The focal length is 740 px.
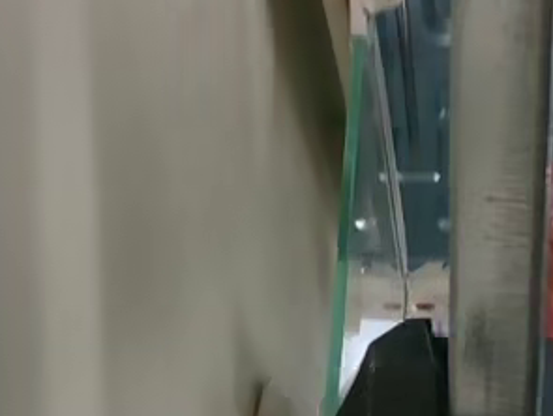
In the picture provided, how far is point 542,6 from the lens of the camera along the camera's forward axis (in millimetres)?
61

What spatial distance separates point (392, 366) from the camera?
73 mm

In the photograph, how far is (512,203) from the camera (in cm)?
5.9

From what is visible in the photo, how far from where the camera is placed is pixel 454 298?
6.3cm

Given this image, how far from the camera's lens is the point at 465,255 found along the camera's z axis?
2.44 inches
